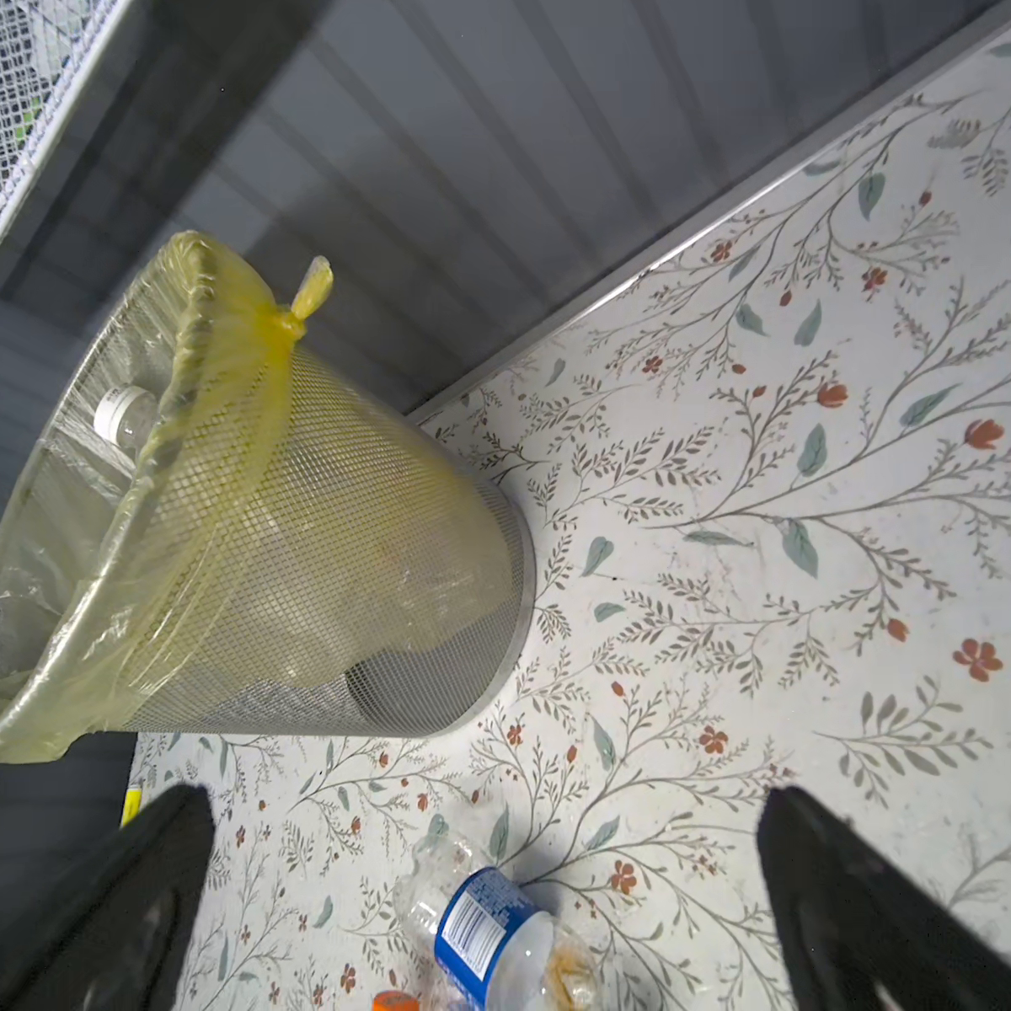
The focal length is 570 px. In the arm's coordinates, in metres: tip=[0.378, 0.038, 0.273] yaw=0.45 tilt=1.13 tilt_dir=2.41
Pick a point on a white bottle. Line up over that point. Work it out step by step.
White bottle: at (512, 960)
Going straight down, the gripper lands at: (832, 842)
Gap right in the image ≈ -0.153 m
Gap up in the image ≈ -0.050 m
Image right, in the arm's axes = (cos(yaw), sin(yaw)) = (cos(0.45), sin(0.45)) = (0.900, 0.435)
Image up, in the arm's axes = (-sin(yaw), cos(yaw)) = (-0.435, 0.900)
Move = gap right × image right + gap up × image up = -0.153 × (0.900, 0.435) + (-0.050) × (-0.435, 0.900) = (-0.116, -0.112) m
New position = tip + move = (0.378, 0.038) + (-0.116, -0.112) = (0.262, -0.074) m
Distance to move = √((-0.116)² + (-0.112)²) = 0.161 m
Lined up before moving (within 0.02 m)? 0.161 ≥ 0.02, so no
